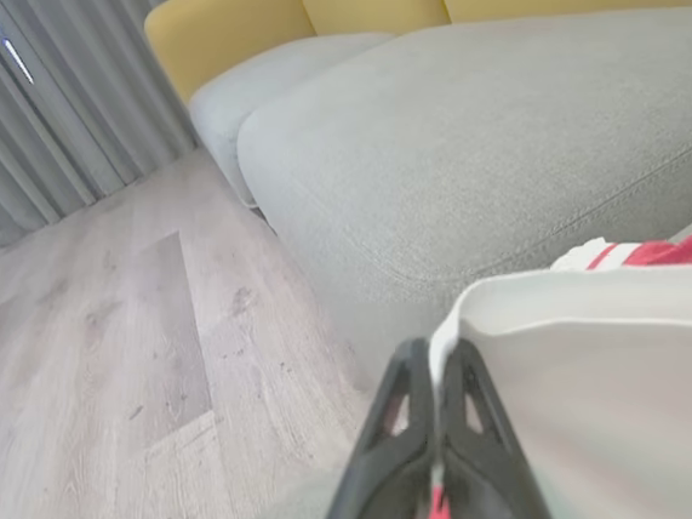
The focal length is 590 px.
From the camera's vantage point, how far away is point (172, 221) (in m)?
2.315

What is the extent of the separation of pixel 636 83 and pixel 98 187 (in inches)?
127.24

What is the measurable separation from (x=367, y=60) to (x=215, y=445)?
76.1 centimetres

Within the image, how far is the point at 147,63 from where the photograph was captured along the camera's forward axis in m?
3.235

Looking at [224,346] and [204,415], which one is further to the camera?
[224,346]

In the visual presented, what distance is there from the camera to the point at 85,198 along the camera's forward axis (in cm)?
334.4

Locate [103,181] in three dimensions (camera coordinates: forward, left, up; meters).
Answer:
(3.342, 1.251, 0.401)

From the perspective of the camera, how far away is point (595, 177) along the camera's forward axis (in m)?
0.435

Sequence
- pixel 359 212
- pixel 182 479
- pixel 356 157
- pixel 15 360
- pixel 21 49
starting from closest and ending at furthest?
pixel 359 212
pixel 356 157
pixel 182 479
pixel 15 360
pixel 21 49

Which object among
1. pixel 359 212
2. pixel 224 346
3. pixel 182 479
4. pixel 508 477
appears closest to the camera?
pixel 508 477

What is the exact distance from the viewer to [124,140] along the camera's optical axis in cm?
331.0

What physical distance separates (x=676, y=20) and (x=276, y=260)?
108.0 cm

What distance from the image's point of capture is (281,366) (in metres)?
1.083

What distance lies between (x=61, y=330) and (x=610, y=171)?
1.704 meters

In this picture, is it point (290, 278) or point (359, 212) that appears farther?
point (290, 278)

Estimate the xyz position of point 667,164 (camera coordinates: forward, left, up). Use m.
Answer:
(0.427, -0.244, 0.074)

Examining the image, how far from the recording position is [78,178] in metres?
3.310

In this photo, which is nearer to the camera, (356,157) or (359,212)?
(359,212)

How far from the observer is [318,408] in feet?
3.023

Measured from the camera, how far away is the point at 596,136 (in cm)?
46.7

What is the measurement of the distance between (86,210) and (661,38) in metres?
3.072

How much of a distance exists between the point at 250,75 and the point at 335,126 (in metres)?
1.186

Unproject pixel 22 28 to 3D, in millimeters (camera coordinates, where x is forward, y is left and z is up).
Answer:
(3062, 1498, 1075)
